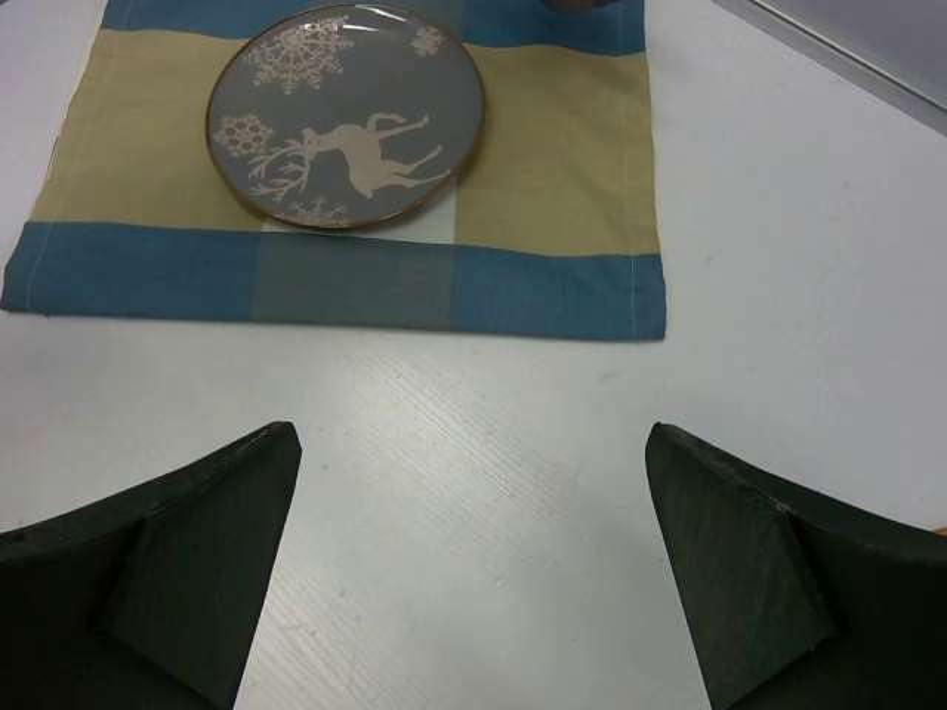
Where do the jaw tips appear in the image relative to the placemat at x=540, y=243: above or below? below
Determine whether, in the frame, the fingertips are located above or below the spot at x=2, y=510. above
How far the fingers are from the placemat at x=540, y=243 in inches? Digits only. 11.5
